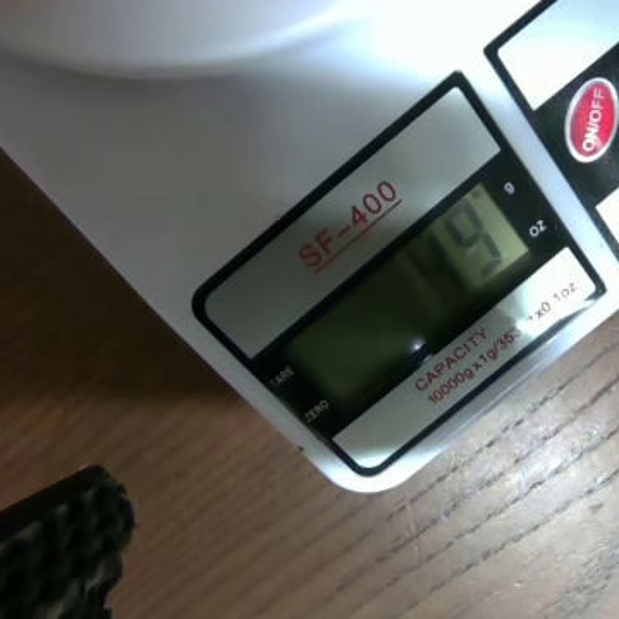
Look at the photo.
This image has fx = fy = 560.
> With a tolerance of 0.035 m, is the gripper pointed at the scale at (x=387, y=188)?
No.
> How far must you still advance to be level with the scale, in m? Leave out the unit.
0.035
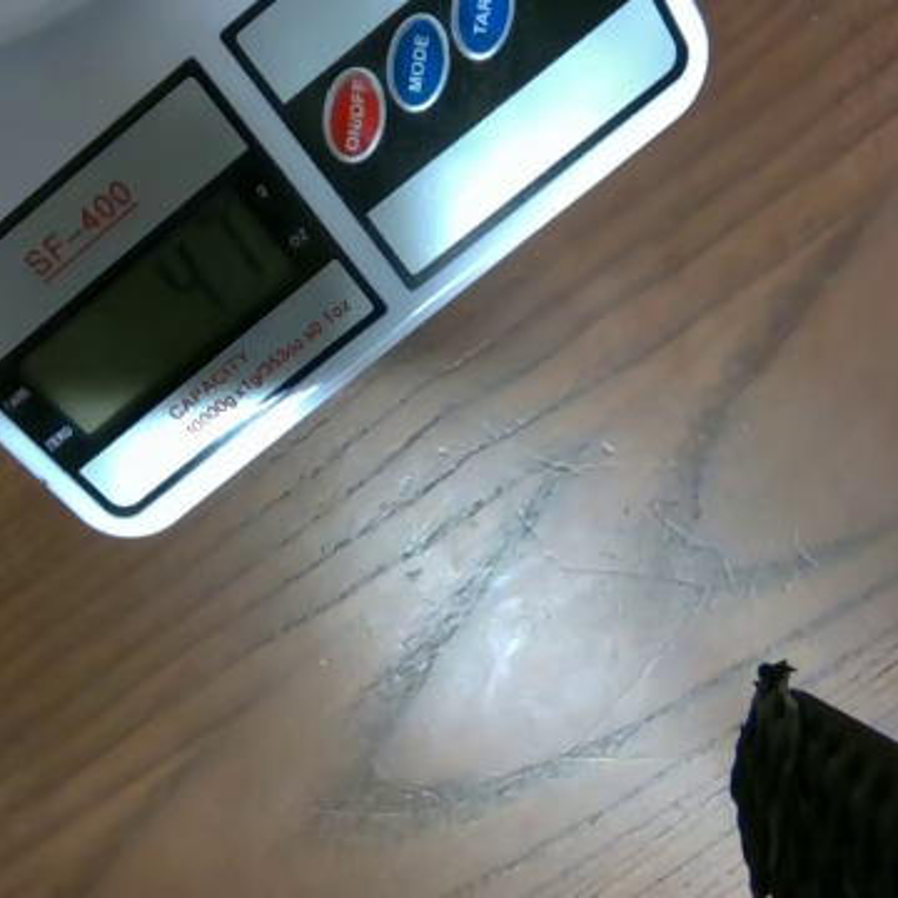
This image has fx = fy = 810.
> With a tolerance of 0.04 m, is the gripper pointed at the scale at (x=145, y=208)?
No.
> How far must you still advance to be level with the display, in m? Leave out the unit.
0.076
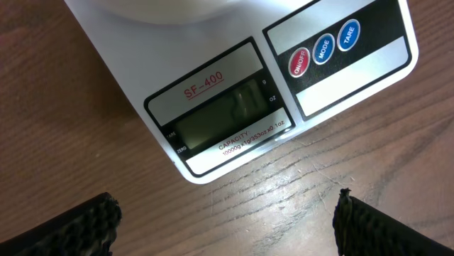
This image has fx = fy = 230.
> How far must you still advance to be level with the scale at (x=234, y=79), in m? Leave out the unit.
0.051
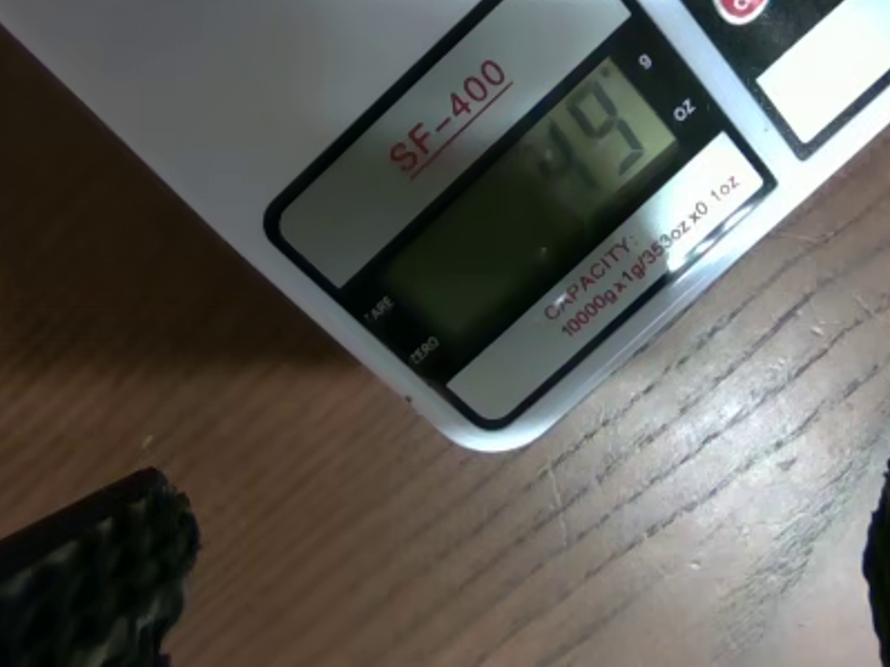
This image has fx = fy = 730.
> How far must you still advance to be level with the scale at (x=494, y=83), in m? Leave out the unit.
0.044
